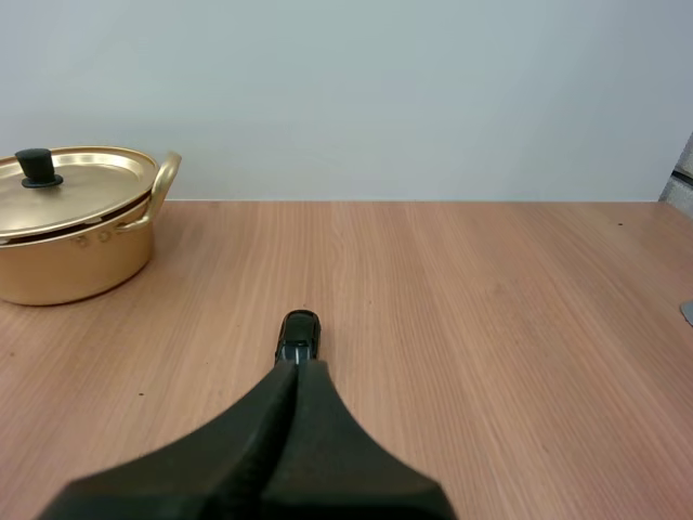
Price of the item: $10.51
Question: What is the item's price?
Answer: $10.51

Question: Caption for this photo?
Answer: Gripper at work on a wooden table

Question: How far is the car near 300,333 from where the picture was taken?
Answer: 0.269 meters.

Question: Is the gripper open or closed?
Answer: The gripper looks closed, with its fingertips together.

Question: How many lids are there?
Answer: There is one lid.

